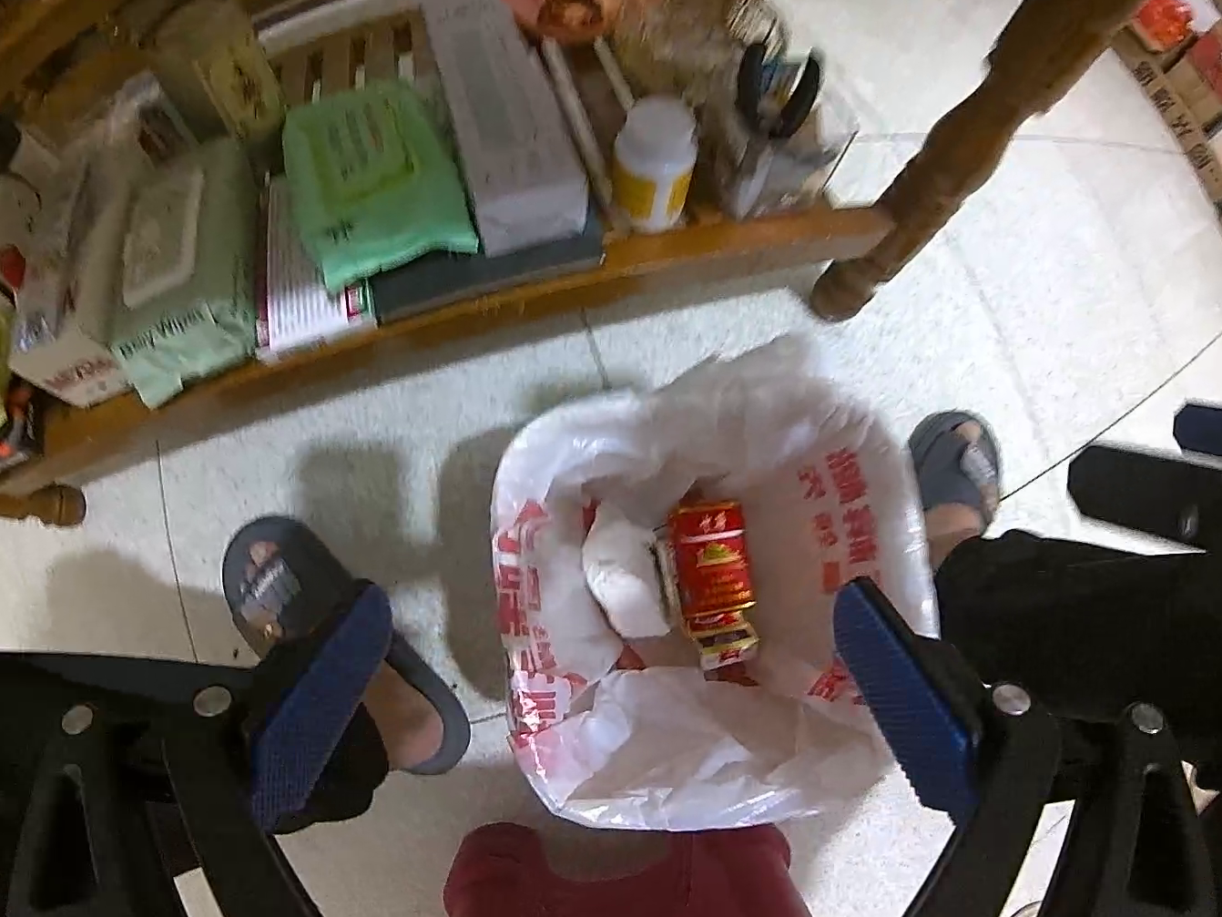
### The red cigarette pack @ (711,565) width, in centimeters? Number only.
6.3

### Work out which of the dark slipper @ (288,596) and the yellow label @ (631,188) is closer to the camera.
yellow label

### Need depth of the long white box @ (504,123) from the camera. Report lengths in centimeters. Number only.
29.9

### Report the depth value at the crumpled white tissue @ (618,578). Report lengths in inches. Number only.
16.0

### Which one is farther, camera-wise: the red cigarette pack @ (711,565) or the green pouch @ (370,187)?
red cigarette pack

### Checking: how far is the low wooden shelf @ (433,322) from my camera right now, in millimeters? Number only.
343

